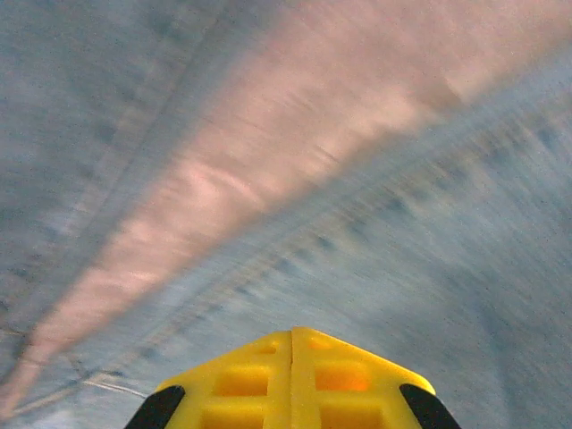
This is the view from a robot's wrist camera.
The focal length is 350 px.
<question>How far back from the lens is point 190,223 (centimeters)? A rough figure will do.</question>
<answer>16cm</answer>
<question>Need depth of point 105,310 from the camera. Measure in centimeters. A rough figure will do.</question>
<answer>20cm</answer>
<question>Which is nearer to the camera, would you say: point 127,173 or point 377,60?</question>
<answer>point 377,60</answer>
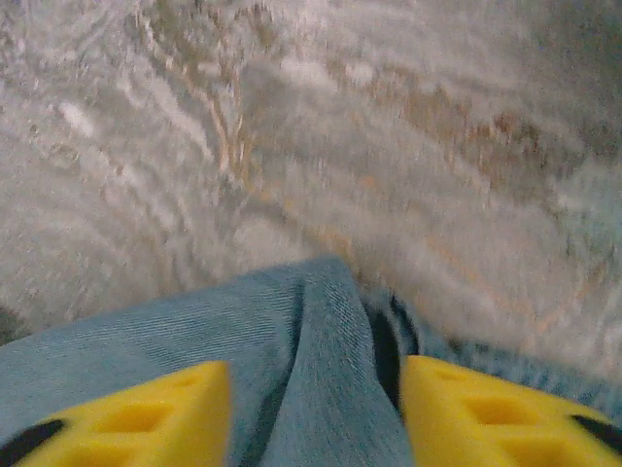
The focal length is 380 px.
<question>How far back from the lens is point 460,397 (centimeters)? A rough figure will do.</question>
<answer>7cm</answer>
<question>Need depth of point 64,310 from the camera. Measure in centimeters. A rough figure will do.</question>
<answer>24cm</answer>
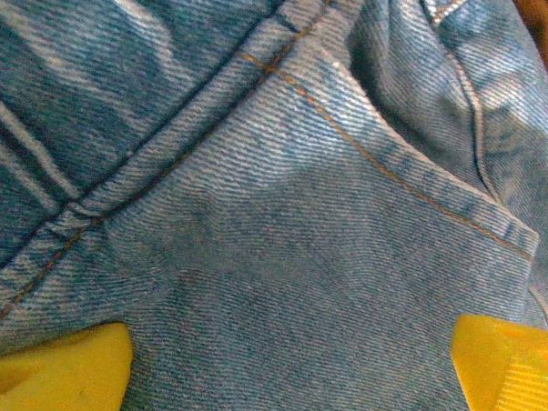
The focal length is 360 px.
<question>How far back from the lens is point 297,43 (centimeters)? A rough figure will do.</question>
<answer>9cm</answer>
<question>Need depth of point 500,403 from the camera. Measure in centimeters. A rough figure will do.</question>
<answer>7cm</answer>
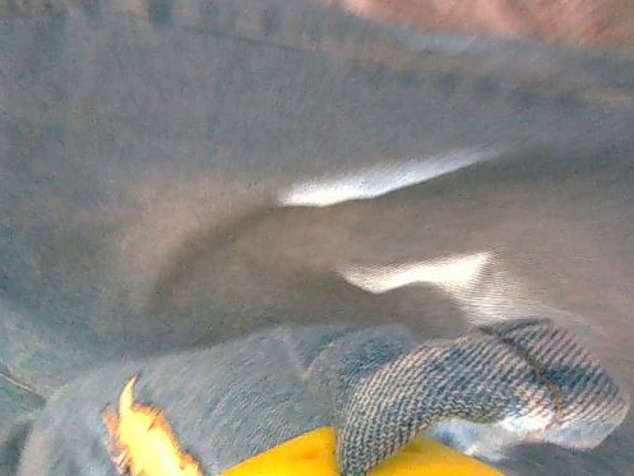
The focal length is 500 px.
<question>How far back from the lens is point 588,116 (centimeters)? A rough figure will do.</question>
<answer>23cm</answer>
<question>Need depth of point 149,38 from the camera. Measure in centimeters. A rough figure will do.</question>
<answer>32cm</answer>
